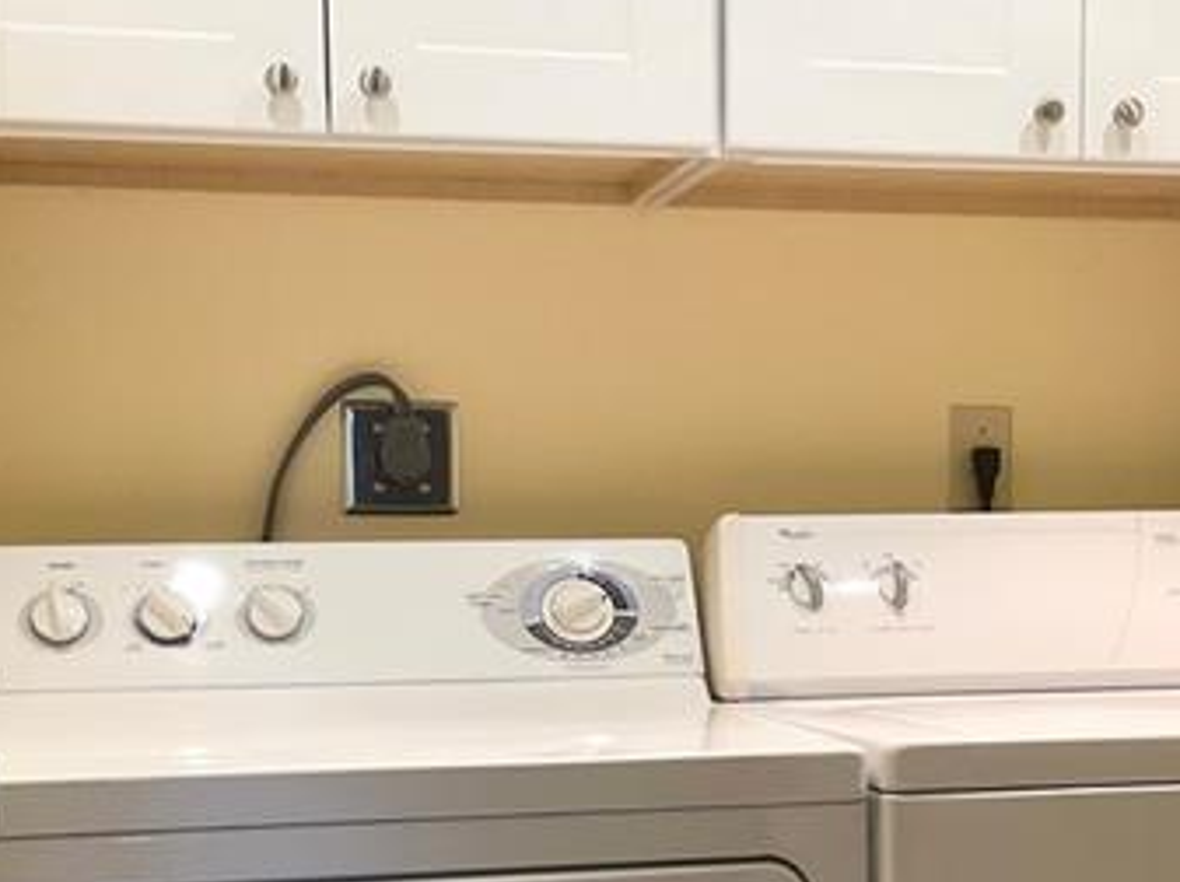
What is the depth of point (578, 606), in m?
1.999
